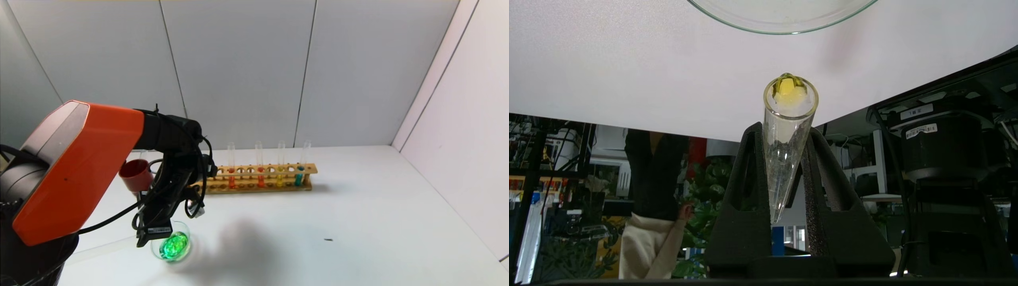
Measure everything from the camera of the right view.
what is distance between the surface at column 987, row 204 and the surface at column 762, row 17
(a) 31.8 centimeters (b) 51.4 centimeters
(a) 31.8 centimeters
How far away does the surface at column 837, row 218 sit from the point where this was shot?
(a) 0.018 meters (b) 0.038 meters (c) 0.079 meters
(c) 0.079 meters
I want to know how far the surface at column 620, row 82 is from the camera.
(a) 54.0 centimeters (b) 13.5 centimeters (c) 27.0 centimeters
(c) 27.0 centimeters
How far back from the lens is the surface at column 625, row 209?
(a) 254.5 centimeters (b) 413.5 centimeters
(a) 254.5 centimeters
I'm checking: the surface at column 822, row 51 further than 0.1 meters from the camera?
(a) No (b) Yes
(b) Yes
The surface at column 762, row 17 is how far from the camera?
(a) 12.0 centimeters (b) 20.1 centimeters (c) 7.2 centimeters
(a) 12.0 centimeters
